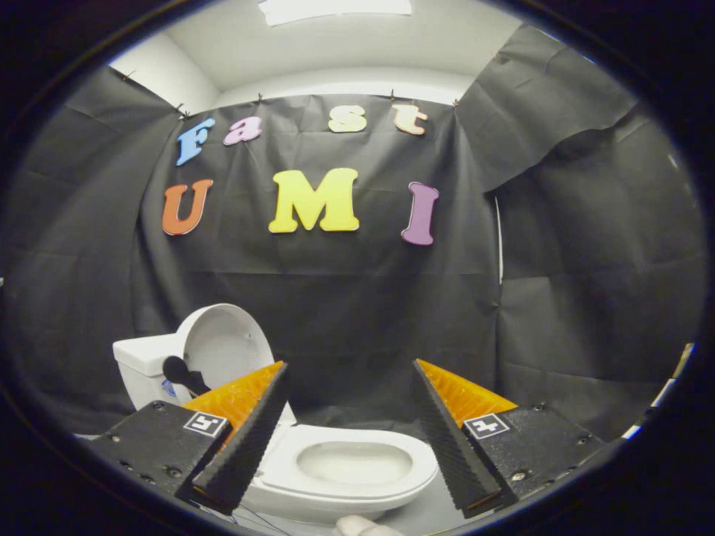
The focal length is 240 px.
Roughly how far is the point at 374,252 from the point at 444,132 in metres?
0.843

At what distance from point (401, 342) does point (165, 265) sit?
4.077 ft

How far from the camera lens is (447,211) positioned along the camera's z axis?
3.276 feet

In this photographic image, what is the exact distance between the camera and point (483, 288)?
3.031 feet

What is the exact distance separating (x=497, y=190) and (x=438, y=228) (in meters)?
0.349

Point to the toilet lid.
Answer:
(223, 344)

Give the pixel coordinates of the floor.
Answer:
[427, 514]

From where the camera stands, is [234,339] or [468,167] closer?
[234,339]

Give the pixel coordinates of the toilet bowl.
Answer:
[349,469]

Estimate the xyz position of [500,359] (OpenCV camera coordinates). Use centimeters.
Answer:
(62.9, 46.1, 84.1)

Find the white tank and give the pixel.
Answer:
(135, 356)

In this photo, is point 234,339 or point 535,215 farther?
point 535,215

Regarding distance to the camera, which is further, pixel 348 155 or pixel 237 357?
pixel 348 155

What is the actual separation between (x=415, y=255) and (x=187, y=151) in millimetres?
1480

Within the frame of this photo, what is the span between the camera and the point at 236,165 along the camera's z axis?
1.002 meters

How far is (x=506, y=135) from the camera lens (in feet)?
2.262

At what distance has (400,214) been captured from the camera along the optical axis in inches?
39.54

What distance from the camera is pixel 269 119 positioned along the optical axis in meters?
1.026

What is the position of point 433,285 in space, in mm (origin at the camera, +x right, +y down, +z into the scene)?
(335, 88, 1027)

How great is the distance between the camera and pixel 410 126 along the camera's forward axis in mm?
1020

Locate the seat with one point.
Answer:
(297, 447)

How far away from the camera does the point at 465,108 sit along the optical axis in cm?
90.3
